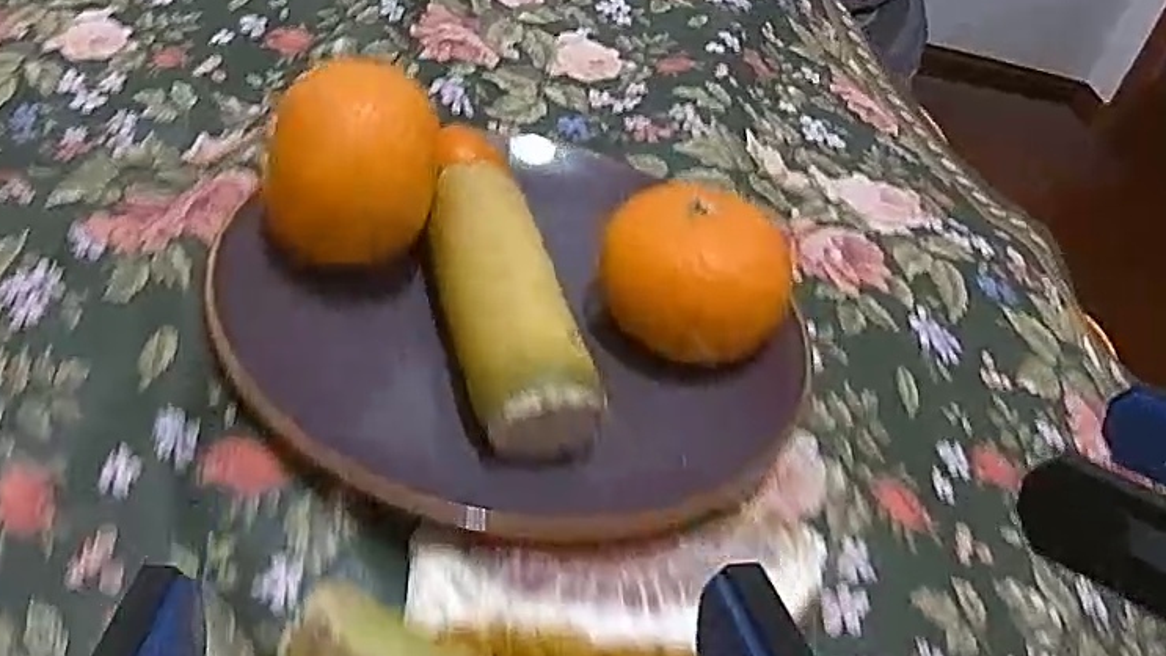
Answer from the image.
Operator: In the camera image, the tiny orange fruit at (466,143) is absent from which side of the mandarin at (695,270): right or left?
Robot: Right.
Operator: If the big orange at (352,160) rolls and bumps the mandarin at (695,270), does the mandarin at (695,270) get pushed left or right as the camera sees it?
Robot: Right.
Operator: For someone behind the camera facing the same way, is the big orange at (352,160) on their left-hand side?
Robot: Yes.
